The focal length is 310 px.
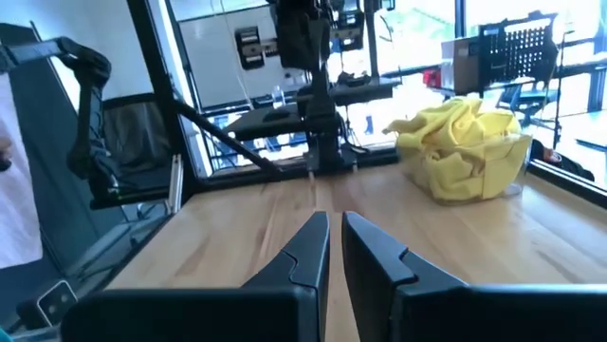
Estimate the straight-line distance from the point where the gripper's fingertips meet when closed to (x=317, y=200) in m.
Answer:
0.52

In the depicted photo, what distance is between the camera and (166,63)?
0.69 meters

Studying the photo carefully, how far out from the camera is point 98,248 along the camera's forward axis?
8.234ft

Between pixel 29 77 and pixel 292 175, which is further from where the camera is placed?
pixel 29 77

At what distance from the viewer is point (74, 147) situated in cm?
76.0

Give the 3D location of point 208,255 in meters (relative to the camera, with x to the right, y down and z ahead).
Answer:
(-0.163, 0.133, 0.492)

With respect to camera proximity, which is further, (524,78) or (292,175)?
(524,78)

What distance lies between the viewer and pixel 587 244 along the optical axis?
0.36 metres

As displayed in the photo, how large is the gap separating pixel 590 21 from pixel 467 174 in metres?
4.07

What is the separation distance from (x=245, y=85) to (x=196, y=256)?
119.72 inches

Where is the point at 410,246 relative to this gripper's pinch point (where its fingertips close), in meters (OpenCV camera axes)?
(0.128, 0.084, 0.314)

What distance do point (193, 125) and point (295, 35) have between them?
46.8 centimetres

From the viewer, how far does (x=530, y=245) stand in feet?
1.25

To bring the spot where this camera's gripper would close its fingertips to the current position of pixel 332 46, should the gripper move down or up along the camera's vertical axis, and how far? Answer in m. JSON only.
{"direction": "up", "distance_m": 0.206}

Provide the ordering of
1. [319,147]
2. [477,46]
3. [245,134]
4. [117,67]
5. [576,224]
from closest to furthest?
[576,224], [319,147], [245,134], [477,46], [117,67]

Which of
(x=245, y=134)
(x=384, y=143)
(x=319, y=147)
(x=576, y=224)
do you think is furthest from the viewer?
(x=245, y=134)

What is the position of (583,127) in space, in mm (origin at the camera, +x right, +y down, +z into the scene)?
(2957, -473, 3290)

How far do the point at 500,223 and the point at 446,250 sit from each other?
4.16 inches

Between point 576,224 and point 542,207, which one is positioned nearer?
point 576,224

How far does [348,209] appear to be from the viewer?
0.56 m

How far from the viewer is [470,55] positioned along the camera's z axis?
216.0 cm

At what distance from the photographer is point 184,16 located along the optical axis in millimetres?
3203

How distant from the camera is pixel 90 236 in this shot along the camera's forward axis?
2515 millimetres

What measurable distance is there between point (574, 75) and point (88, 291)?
310.6cm

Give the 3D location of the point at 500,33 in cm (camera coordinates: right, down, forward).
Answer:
(128.8, -93.1, 206.1)

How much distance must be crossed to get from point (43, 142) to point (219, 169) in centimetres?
212.6

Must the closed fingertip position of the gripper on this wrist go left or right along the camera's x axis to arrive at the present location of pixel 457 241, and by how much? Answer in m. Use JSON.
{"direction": "right", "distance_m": 0.189}
